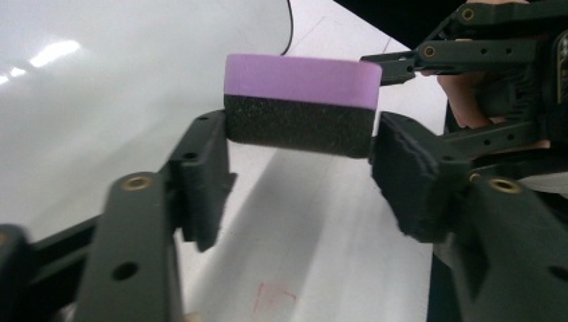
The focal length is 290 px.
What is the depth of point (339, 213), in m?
0.22
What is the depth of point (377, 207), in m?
0.24
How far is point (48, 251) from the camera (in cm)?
6.9
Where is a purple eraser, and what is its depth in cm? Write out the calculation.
Pixel: (330, 82)
Opposite edges: (225, 71), (378, 86)
Size in pixels = √((378 − 225)² + (86 − 71)²) = 154 px
Actual size ≈ 5.5 cm
Depth = focal length × actual size / size in pixels = 290 × 5.5 / 154 = 10.4 cm
